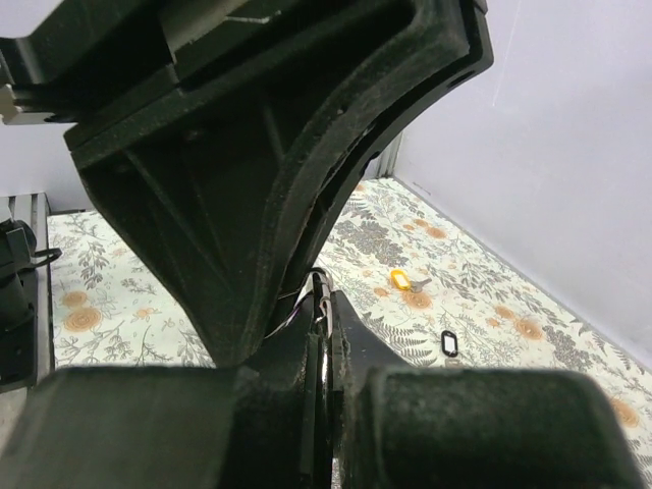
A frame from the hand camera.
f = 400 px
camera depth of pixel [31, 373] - 40.0 cm
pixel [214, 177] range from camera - 10.4 cm
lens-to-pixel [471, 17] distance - 8.5 cm
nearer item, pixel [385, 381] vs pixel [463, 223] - pixel [385, 381]
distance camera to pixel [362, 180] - 100.6 cm
